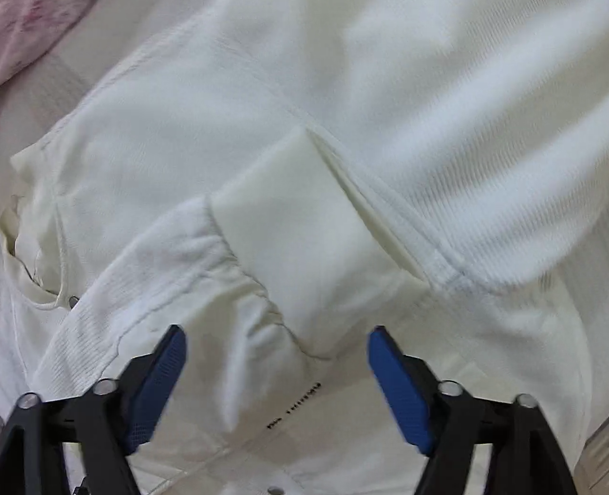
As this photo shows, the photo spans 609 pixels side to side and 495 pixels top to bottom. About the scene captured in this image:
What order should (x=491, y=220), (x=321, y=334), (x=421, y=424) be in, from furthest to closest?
(x=321, y=334) → (x=491, y=220) → (x=421, y=424)

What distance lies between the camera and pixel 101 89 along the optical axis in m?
0.172

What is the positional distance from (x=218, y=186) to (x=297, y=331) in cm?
9.3

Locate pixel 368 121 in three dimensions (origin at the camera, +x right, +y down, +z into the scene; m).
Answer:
(0.032, -0.061, 0.132)

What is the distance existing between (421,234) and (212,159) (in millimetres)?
117

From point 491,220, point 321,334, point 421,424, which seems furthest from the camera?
point 321,334

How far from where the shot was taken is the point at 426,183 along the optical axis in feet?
0.417

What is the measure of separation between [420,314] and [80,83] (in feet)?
1.089

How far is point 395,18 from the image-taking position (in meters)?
0.118

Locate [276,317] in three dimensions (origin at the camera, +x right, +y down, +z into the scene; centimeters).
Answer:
(-1.5, 3.9, 16.0)

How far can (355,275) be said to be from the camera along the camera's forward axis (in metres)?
0.145

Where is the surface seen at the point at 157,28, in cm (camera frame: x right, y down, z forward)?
(-11.1, -17.7, 16.3)

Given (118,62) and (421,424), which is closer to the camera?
(421,424)

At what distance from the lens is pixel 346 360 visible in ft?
0.540

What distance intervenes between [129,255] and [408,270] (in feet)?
0.585

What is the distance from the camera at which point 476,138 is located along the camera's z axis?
0.374 ft

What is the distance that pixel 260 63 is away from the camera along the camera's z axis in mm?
137

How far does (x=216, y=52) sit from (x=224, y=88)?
0.028 metres

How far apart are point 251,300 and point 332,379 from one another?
0.237 ft

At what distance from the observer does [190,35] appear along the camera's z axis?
0.486 feet

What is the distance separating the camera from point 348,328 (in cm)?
15.6

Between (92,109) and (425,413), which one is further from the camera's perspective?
(92,109)

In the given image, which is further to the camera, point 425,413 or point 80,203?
point 80,203
